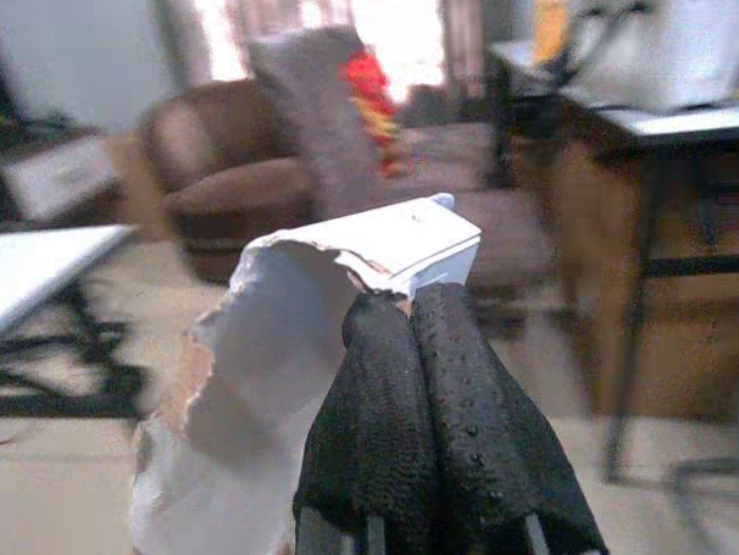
Input: Which one is more in the foreground, the spot at pixel (606, 78) or the spot at pixel (450, 414)?
Output: the spot at pixel (450, 414)
Input: How much further from the lens than the spot at pixel (703, 109) is the spot at pixel (323, 153)?
Output: 301 mm
Input: How do the spot at pixel (482, 350) and the spot at pixel (629, 4) compare, which is closer to the camera?
Output: the spot at pixel (482, 350)
